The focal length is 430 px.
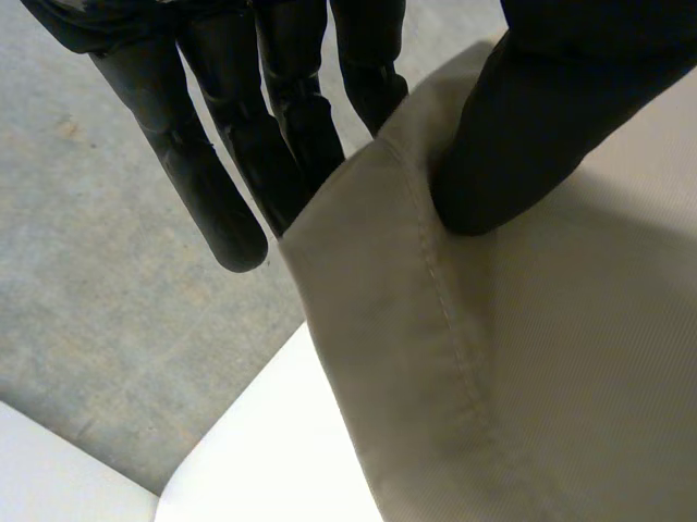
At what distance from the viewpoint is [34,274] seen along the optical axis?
54.8 centimetres

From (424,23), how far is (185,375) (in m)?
0.649

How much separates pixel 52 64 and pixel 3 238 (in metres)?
0.228

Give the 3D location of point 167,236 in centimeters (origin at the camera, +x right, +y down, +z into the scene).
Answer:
(-25.3, -3.9, 59.0)

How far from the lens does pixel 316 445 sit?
0.367 m

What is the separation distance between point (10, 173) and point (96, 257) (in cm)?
14.0

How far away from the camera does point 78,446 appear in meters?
0.580

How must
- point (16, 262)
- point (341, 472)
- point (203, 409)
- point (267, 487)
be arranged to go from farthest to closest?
1. point (203, 409)
2. point (16, 262)
3. point (267, 487)
4. point (341, 472)

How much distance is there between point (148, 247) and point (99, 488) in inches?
12.35

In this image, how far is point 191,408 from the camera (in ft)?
2.043

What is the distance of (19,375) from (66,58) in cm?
41.5

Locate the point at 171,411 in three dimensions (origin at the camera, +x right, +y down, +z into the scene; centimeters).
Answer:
(-25.7, 21.3, 61.5)

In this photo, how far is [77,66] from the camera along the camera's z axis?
53.9 centimetres

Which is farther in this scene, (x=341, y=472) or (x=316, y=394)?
(x=316, y=394)

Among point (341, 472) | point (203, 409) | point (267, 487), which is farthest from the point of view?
point (203, 409)

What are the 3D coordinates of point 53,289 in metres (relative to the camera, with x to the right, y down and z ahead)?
(-0.388, 0.033, 0.556)

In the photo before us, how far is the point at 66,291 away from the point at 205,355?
19.9cm

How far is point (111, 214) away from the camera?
567 millimetres

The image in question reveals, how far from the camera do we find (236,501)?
0.404 m

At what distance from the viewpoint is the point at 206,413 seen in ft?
2.066

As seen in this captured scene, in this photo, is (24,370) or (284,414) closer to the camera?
(284,414)

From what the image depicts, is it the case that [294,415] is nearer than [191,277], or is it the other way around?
[294,415]

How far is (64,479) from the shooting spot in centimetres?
50.7
